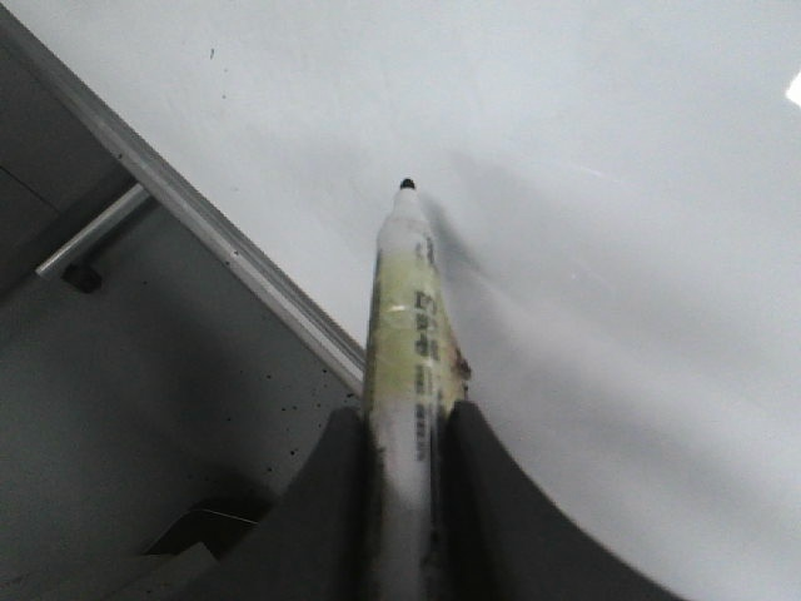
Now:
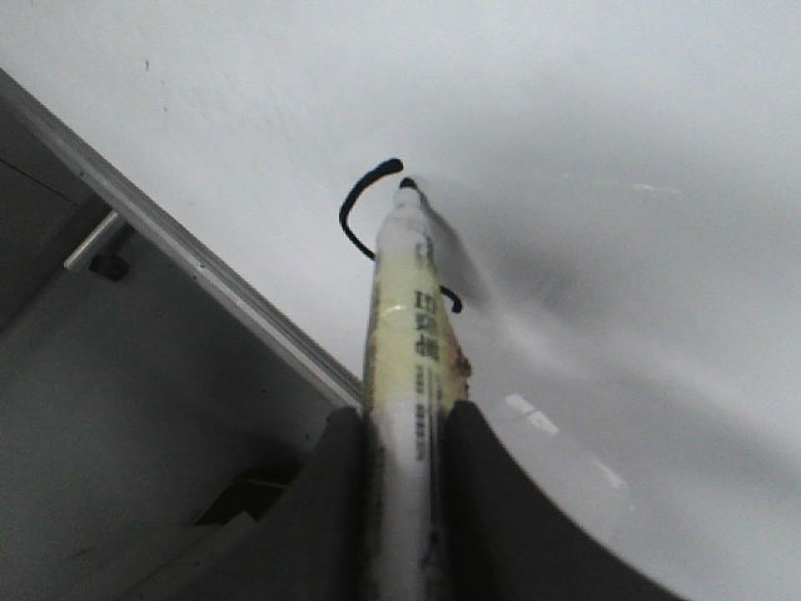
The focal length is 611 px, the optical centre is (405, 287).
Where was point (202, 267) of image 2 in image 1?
[236, 254]
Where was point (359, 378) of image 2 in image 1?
hidden
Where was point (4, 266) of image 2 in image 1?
out of view
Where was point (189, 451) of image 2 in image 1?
[143, 476]
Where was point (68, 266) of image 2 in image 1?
[40, 272]
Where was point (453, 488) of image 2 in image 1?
on the gripper
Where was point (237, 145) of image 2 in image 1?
[297, 134]
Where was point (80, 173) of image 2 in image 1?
[119, 156]
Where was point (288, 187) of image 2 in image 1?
[345, 176]
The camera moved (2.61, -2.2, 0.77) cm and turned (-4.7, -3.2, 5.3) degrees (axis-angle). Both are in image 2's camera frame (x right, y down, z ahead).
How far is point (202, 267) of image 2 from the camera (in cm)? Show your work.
Match in image 1: (236, 254)
Lens distortion: small
With the camera's turn undone = (236, 254) rotated by (4.7, 3.2, -5.3) degrees = (267, 218)
Parallax in x = 267 - 202 = 65 px
Pixels from centre = 267 - 405 = -138 px
Depth = (focal length * move right - pixels from centre * move ahead) / parallax = (611 * 2.61 - (-138) * 0.77) / 65 = (1594.71 - (-106.26)) / 65 = 1700.97 / 65 = 26.2 cm
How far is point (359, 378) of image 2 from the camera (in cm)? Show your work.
Match in image 1: hidden, so can't triangulate
Estimated depth: about 23.2 cm
